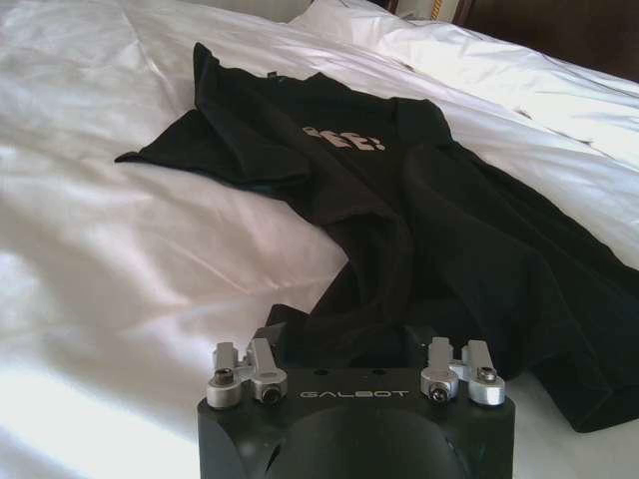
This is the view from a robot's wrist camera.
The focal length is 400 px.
does the spot at pixel column 105, row 250 sit closer to the lens than the spot at pixel column 504, row 89 does
Reply YES or NO. -> YES
does the spot at pixel column 446, row 276 sit closer to the lens than the spot at pixel column 80, row 20 does
Reply YES or NO. -> YES
does the spot at pixel column 80, row 98 sit closer to the lens than the spot at pixel column 558, row 178 does
Reply YES or NO. -> YES
Work out how far the spot at pixel column 118, row 254 is from the camera's viewpoint. Give it in centimeters. -> approximately 25.8 centimetres
